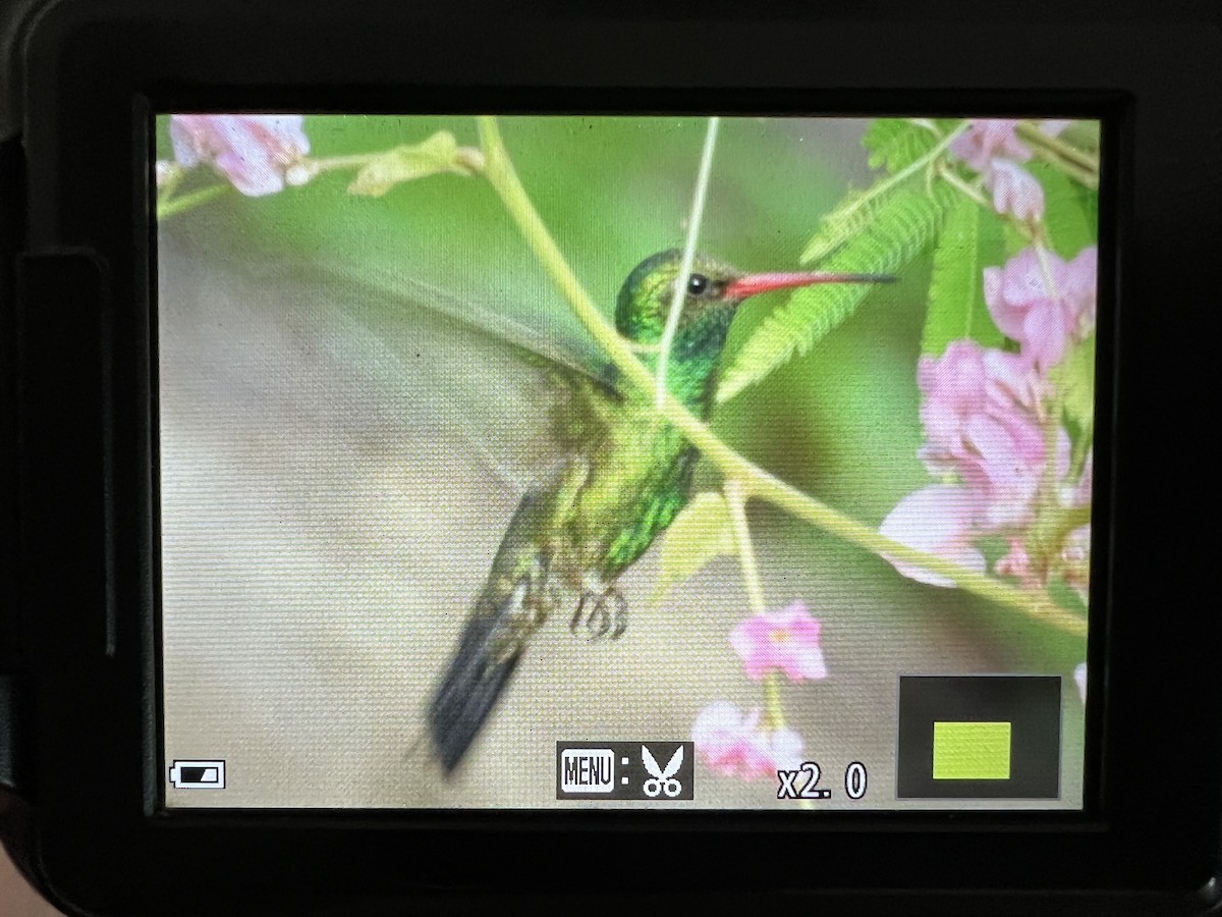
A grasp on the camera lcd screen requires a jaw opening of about 6 centimetres.
